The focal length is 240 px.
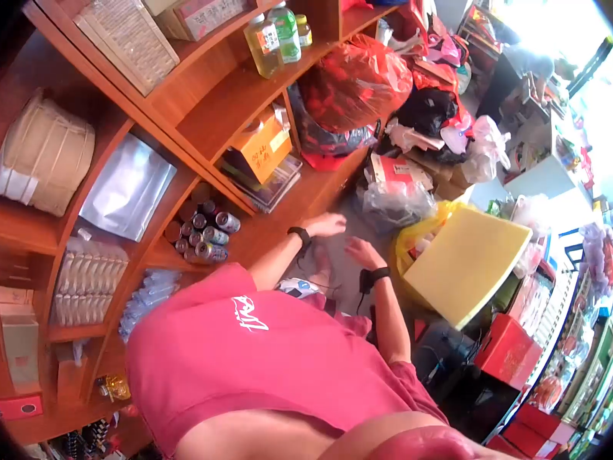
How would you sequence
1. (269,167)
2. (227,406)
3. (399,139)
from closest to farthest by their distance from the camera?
(227,406), (269,167), (399,139)

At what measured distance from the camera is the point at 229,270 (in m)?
0.426

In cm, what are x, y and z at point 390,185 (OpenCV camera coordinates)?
(42.1, -22.0, 110.8)

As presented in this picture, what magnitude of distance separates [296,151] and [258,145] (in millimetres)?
256

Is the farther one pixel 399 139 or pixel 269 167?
pixel 399 139

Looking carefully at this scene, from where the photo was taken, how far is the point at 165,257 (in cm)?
78.4

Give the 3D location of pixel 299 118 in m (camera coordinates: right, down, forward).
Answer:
(-0.027, -0.398, 0.775)

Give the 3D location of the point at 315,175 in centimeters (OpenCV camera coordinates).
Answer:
(3.5, -22.5, 95.3)

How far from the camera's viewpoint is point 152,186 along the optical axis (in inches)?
19.84

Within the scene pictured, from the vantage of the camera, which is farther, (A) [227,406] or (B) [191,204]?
(B) [191,204]

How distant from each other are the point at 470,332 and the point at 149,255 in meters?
1.490

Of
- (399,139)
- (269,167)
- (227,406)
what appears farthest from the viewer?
(399,139)

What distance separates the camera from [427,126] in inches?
60.24

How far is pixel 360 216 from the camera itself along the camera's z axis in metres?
1.633

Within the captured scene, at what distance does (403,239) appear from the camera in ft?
3.781

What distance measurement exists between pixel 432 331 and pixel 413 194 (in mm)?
692

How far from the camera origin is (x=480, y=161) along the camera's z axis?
1.088 meters

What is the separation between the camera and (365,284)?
0.648 metres

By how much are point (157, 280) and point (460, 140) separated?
1.726 m

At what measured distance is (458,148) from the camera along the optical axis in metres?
1.112

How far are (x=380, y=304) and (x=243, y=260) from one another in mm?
597

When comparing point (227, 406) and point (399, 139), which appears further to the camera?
point (399, 139)

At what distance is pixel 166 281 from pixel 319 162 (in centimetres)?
79.9
